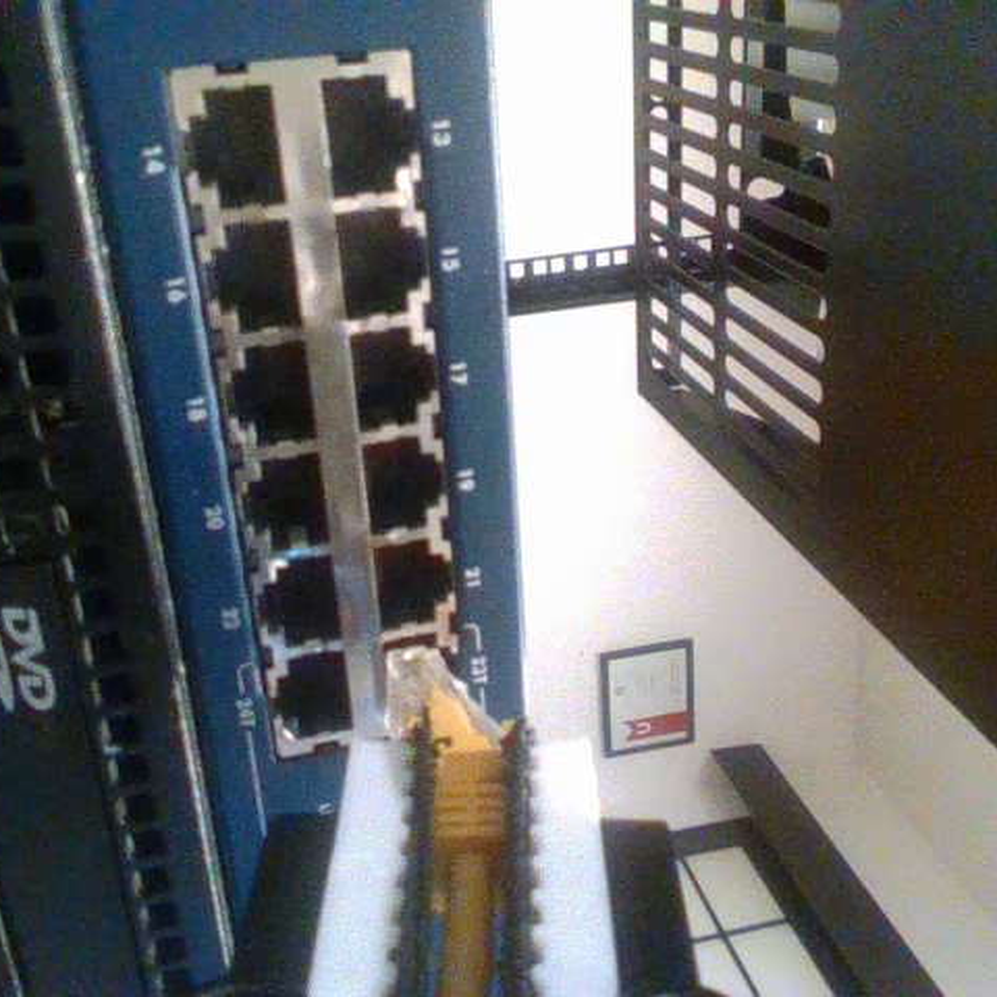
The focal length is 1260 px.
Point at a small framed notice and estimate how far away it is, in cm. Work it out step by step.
Location: (644, 680)
Opposite edges: (603, 700), (692, 695)
Apparent span = √((692 − 603)² + (700 − 695)²) = 89 px
Actual span ≈ 29.7 cm
Depth = focal length × actual span / apparent span = 1260 × 29.7 / 89 = 420.5 cm
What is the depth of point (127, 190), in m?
0.13
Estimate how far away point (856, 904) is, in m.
3.62
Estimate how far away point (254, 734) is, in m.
0.16
